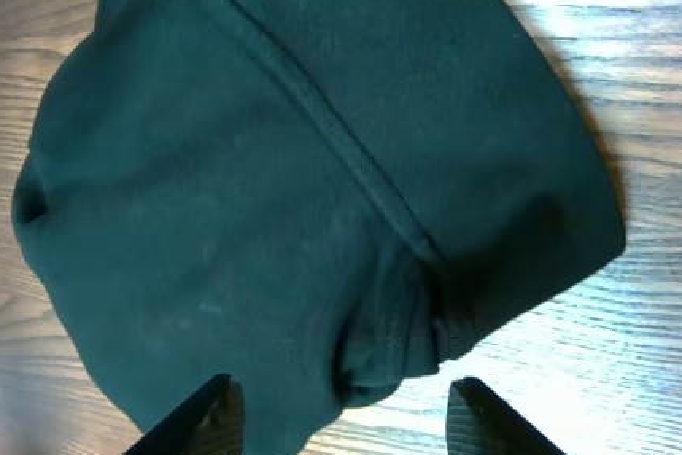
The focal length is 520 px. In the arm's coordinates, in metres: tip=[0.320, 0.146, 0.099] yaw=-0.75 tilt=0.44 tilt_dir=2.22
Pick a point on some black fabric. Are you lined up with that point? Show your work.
Black fabric: at (313, 191)
Where the gripper would land: (466, 222)
Error right in the picture ≈ -0.056 m
Error up in the picture ≈ 0.007 m
Picture right, in the arm's axes = (cos(yaw), sin(yaw)) = (cos(-0.75), sin(-0.75)) = (0.732, -0.682)
Picture up, in the arm's axes = (-sin(yaw), cos(yaw)) = (0.682, 0.732)
Move = error right × picture right + error up × picture up = -0.056 × (0.732, -0.682) + 0.007 × (0.682, 0.732) = (-0.036, 0.043) m
New position = tip + move = (0.320, 0.146) + (-0.036, 0.043) = (0.284, 0.189) m
Length of the move = √((-0.036)² + 0.043²) = 0.056 m
Lined up (within 0.02 m)? 0.056 ≥ 0.02, so no
